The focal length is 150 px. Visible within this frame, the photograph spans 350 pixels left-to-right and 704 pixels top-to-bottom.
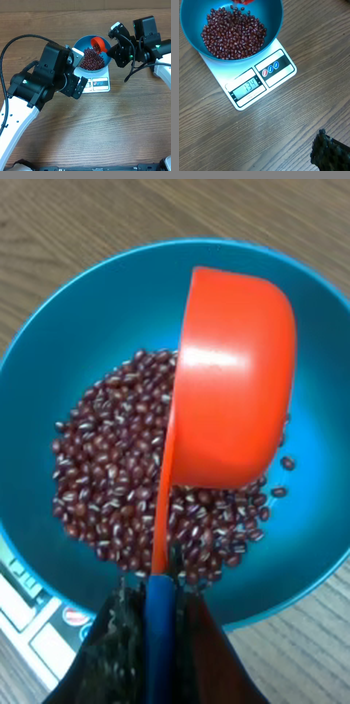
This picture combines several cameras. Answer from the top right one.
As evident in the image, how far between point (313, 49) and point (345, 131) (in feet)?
0.614

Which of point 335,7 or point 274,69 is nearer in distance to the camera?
point 274,69

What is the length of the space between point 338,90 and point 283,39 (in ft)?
0.538

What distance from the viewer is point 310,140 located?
333 mm

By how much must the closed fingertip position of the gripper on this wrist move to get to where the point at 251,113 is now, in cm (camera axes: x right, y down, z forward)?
(-1.4, 2.4, 23.0)

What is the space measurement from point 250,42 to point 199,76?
5.28 inches

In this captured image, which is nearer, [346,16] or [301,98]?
[301,98]

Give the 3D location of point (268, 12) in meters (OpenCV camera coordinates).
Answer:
(0.008, -0.137, 0.294)

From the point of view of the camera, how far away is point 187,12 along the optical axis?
24.6 cm

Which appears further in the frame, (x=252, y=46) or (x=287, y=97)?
(x=287, y=97)

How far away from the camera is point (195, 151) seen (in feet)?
0.978

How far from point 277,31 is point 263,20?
0.262ft

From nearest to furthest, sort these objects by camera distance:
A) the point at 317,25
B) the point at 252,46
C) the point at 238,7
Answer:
the point at 252,46 < the point at 238,7 < the point at 317,25

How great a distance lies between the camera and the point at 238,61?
234 millimetres

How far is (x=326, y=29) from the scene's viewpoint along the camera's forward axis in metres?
0.372

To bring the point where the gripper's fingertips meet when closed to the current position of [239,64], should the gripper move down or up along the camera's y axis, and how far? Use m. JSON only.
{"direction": "up", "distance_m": 0.077}

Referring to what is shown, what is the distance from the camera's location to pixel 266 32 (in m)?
0.303

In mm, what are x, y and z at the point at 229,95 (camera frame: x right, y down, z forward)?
(-72, 21, 305)

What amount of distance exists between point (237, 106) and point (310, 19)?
0.260 meters

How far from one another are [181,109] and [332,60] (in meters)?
0.345

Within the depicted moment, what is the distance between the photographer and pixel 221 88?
323 mm

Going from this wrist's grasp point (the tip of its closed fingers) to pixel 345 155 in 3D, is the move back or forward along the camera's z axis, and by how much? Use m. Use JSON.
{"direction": "back", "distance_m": 0.019}

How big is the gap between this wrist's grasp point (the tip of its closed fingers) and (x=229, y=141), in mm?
238

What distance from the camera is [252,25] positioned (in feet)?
0.987

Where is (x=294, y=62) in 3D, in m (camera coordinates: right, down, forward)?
(0.065, -0.050, 0.352)

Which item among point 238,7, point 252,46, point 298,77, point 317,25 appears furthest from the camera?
point 317,25

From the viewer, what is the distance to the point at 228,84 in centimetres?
30.6
